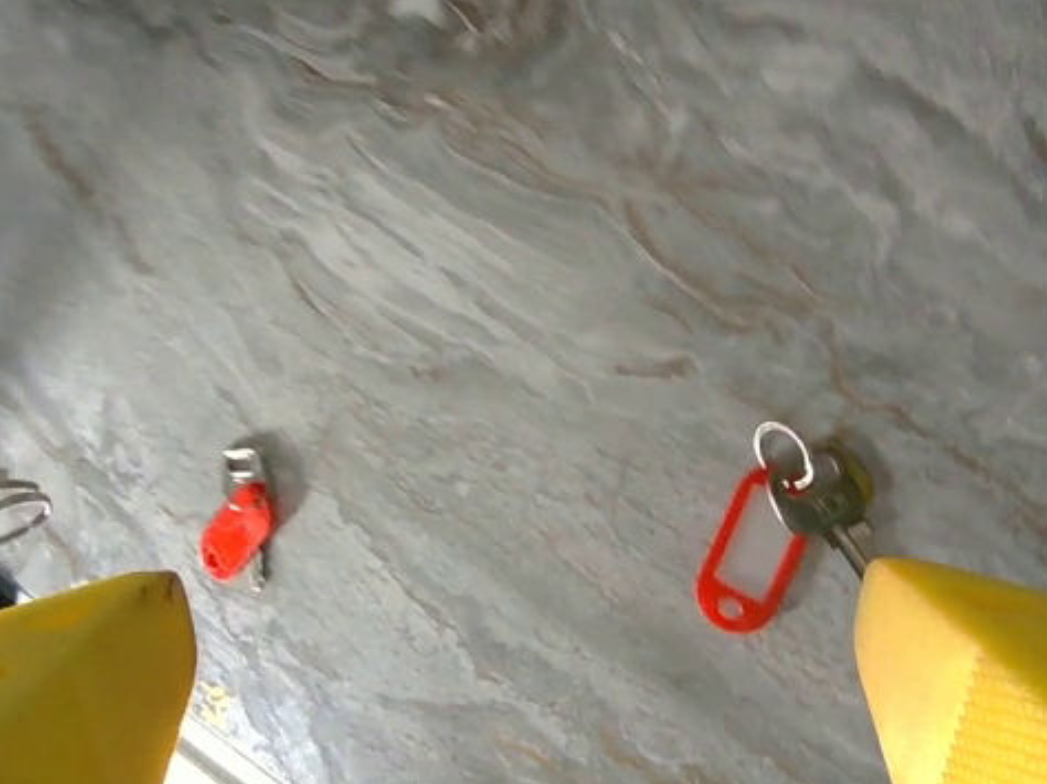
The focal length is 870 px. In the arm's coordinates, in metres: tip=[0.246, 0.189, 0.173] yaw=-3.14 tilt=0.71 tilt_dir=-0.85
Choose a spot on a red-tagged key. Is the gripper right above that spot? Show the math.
Red-tagged key: pixel (756, 555)
Going straight down, the gripper lands at: (810, 447)
Offset right in the picture: about -0.015 m
Offset up in the picture: about -0.030 m
Picture right, in the arm's axes = (cos(yaw), sin(yaw)) = (cos(-3.14), sin(-3.14)) = (-1.000, -0.002)
Picture up, in the arm's axes = (-sin(yaw), cos(yaw)) = (0.002, -1.000)
Move = offset right * picture right + offset up * picture up = -0.015 * (-1.000, -0.002) + (-0.030) * (0.002, -1.000) = (0.015, 0.030) m
Target = tip + move = (0.246, 0.189) + (0.015, 0.030) = (0.261, 0.219) m
Length of the move = sqrt(0.015^2 + 0.030^2) = 0.034 m
Lined up (within 0.02 m)? 0.034 >= 0.02, so no
